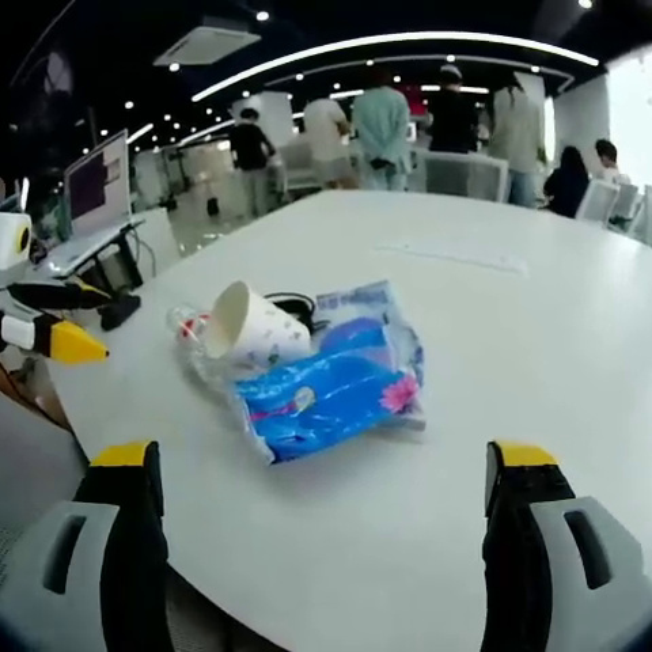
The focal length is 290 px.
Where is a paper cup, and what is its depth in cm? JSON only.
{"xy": [247, 332], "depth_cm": 21.9}
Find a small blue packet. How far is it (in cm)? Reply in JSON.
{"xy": [317, 401], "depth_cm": 20.7}
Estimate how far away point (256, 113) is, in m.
2.76
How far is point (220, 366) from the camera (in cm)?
25.6
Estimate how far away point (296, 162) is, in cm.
274.7
